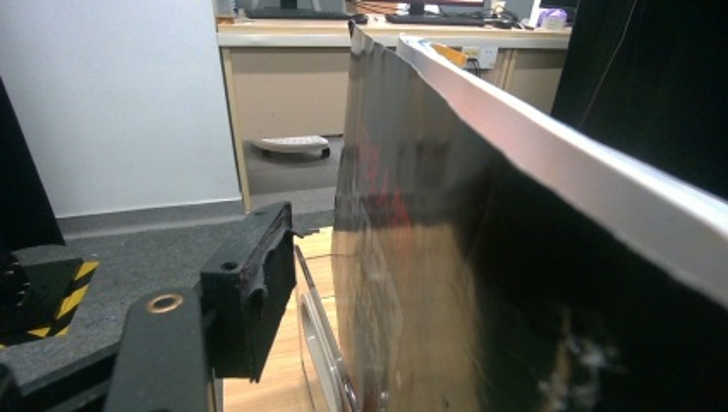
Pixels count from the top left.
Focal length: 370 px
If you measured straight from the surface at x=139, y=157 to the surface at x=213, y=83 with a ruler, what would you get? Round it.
0.4 m.
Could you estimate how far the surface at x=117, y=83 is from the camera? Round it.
1.2 m.
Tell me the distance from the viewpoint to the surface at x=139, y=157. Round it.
1.4 m.
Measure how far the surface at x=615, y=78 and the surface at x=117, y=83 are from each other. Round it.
1.8 m.
